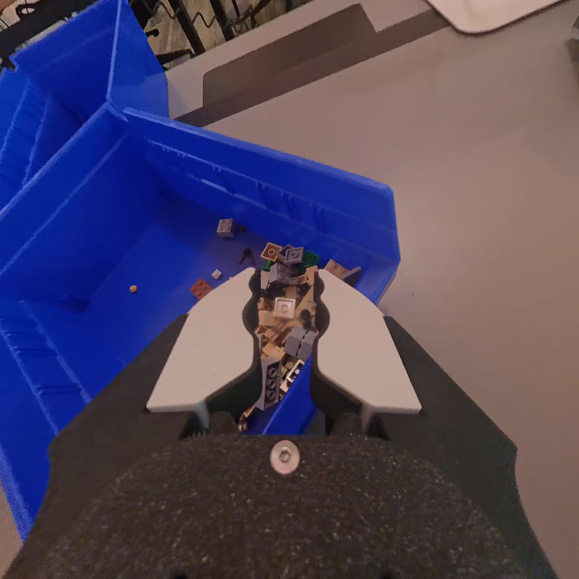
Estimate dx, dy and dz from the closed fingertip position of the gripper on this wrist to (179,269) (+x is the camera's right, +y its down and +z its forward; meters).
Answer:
(-0.119, -0.012, 0.121)

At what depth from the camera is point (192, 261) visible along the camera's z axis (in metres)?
0.263

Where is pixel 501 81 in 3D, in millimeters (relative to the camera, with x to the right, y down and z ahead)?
(206, -203, 237)

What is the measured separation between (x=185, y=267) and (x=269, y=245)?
0.101m

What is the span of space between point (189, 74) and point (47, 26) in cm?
151.1

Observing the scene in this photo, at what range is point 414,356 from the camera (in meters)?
0.077

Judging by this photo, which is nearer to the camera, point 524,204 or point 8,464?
point 8,464

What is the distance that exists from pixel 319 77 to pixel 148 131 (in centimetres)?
23.5

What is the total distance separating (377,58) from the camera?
29.8 centimetres

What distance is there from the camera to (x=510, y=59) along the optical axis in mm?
242

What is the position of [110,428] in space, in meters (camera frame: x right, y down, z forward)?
(-0.042, 0.032, 0.057)

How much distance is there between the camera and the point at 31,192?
0.214 m

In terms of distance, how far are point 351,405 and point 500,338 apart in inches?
6.38

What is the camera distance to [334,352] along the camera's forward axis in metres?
0.078

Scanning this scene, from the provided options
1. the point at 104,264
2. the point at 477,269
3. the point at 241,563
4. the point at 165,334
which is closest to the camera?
the point at 241,563

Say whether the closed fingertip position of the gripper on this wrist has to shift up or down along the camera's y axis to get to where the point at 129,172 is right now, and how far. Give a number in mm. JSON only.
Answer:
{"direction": "up", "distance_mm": 116}

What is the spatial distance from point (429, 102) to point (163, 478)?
353mm

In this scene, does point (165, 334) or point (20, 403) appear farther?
point (20, 403)

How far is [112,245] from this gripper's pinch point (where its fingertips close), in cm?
24.7

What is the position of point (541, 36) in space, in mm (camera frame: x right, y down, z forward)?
(251, -252, 242)

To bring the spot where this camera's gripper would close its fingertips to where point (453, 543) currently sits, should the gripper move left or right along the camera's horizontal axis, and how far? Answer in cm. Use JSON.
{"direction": "right", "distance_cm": 2.8}

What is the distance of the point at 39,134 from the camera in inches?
14.54

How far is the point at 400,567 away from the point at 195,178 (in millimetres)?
266

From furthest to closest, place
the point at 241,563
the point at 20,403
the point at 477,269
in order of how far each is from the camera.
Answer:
1. the point at 477,269
2. the point at 20,403
3. the point at 241,563

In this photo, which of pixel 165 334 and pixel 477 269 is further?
pixel 477 269

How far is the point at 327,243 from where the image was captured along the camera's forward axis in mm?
181

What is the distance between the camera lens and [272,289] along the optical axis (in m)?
0.206
